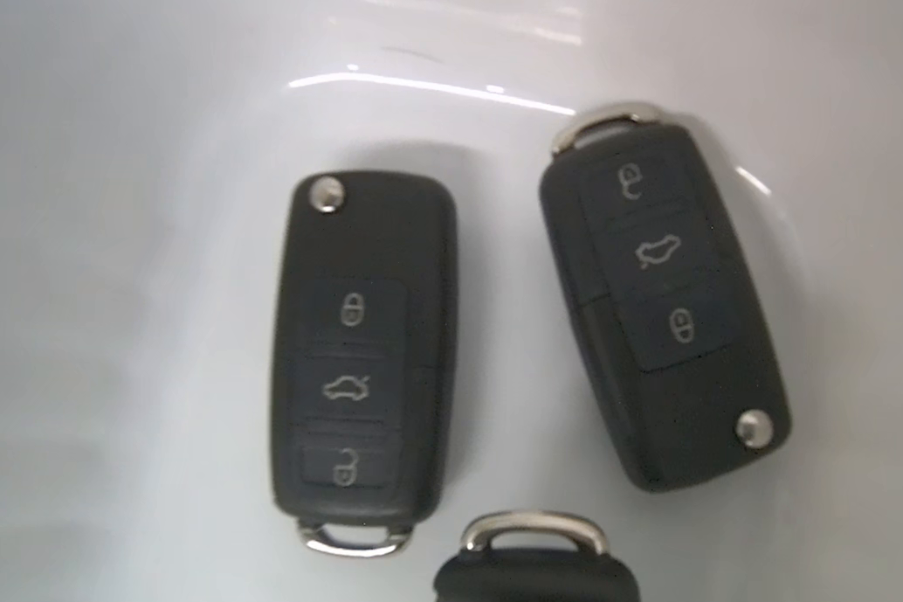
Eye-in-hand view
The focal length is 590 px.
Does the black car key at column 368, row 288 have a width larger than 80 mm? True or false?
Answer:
false
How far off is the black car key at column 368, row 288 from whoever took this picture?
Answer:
10.9 cm.
